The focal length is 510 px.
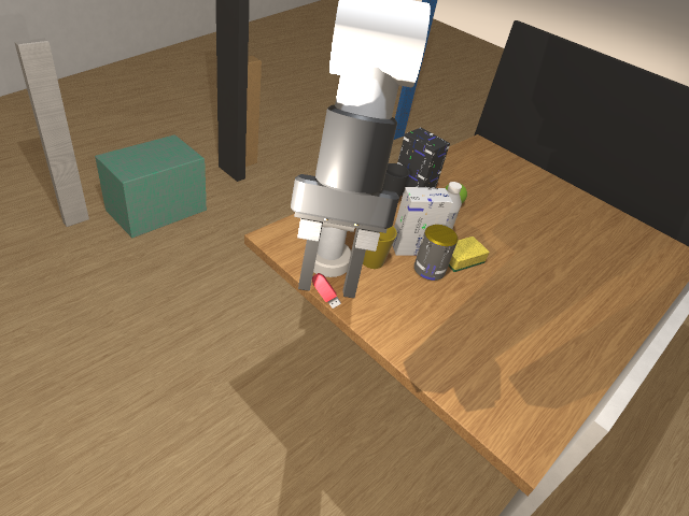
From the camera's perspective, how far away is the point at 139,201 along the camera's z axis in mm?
2333

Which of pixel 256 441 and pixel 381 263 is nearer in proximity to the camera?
pixel 381 263

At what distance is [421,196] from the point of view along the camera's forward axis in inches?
43.99

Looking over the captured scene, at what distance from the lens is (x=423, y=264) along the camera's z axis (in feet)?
3.709

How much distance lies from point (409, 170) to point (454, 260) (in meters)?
0.303

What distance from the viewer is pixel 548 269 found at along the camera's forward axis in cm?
124.8

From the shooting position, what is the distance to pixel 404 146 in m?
1.322

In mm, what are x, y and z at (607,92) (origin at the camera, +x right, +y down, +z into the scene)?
(730, -458, 1413)

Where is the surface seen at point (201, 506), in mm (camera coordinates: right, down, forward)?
(-440, 769, 1572)

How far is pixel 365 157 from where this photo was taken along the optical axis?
19.84 inches

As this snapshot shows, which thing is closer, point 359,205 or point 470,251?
point 359,205

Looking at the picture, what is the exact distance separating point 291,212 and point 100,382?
4.267ft

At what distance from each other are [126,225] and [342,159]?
2.157 meters

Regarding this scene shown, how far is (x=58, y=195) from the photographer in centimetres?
229.5

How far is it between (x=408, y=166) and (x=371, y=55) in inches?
34.77

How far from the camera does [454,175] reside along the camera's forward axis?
152.1cm

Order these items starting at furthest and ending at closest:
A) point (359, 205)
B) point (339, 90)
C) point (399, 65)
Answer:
point (359, 205) → point (339, 90) → point (399, 65)

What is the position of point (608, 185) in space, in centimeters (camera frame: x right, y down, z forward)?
(78.2, -21.5, 150.8)

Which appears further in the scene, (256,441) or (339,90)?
(256,441)

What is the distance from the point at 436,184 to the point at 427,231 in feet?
1.048

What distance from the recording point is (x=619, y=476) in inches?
73.31

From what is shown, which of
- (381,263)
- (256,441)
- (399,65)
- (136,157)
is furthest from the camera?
(136,157)

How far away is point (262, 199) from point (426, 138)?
1650mm
